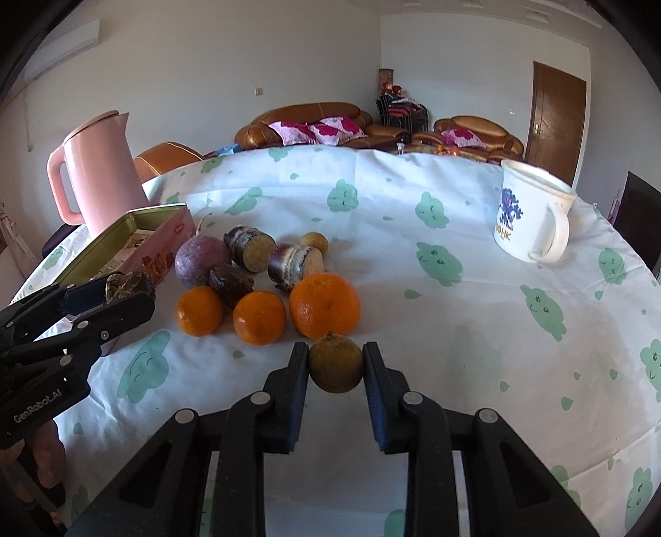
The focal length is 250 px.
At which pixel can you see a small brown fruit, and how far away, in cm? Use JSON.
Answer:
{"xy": [336, 364], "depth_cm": 10.5}

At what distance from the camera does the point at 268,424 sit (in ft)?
0.215

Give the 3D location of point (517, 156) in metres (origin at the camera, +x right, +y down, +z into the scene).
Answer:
(2.371, -1.651, 2.320)

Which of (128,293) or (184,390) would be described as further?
(184,390)

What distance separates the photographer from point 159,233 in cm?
22.0

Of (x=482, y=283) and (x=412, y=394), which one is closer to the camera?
(x=412, y=394)

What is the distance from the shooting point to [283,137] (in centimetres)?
210.3

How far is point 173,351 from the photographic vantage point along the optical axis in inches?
6.35

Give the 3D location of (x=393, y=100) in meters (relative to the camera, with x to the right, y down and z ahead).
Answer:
(0.929, -2.840, 3.089)

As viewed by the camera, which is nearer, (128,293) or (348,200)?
(128,293)

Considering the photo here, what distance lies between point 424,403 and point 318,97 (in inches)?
144.58

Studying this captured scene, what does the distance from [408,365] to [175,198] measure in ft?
1.516

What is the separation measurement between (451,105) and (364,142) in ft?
6.430

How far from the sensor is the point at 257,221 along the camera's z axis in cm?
30.6

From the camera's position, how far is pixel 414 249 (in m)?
0.244

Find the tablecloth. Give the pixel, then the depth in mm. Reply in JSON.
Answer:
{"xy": [454, 298], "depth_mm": 192}

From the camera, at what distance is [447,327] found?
170mm

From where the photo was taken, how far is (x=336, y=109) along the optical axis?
273.8 centimetres

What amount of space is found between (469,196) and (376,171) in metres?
0.136
